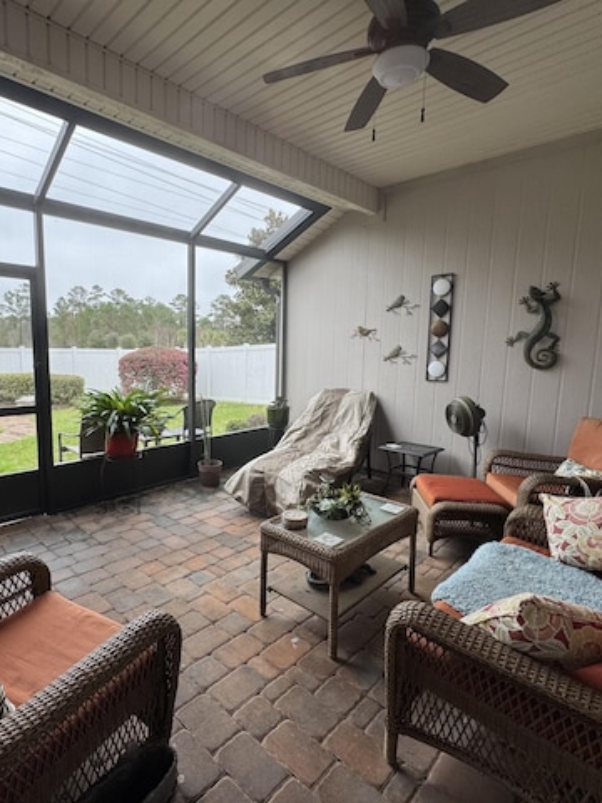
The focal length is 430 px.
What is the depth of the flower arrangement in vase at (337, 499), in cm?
247.1
